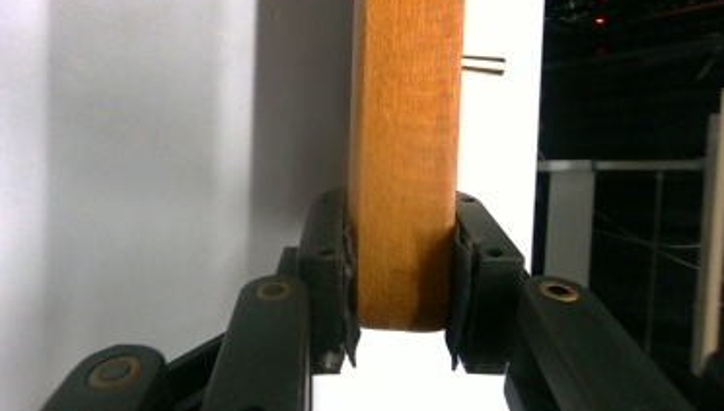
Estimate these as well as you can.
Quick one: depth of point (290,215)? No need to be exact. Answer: 17cm
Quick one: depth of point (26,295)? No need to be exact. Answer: 11cm
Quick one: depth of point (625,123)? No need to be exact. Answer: 152cm
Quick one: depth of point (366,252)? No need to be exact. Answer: 9cm
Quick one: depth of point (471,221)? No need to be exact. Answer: 9cm
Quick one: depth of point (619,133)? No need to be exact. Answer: 153cm
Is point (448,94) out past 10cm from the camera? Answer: No
